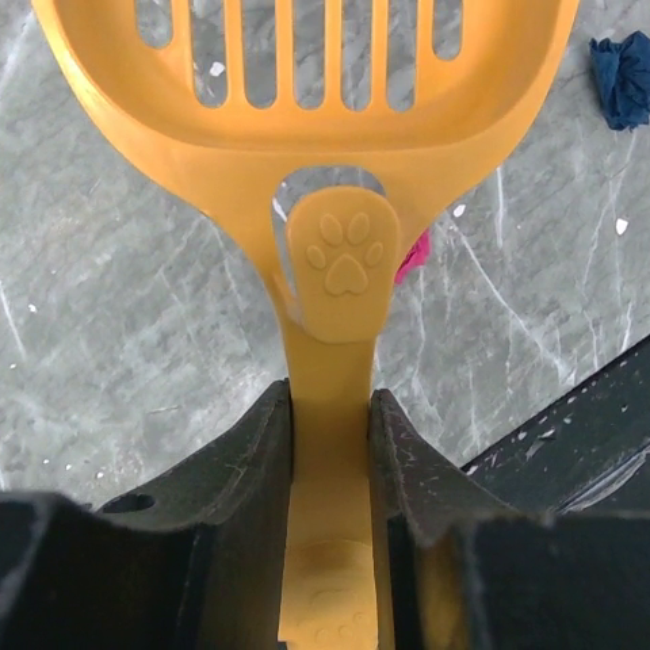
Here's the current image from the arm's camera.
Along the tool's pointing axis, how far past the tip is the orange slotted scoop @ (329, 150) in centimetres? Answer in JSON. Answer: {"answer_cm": 2.1}
